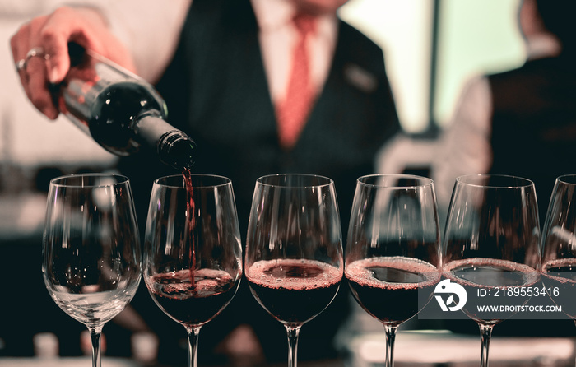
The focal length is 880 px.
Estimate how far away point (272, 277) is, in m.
0.728
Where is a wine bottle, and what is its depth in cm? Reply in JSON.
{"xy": [119, 110], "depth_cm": 81.0}
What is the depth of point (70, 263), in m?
0.704
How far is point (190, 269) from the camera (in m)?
0.722
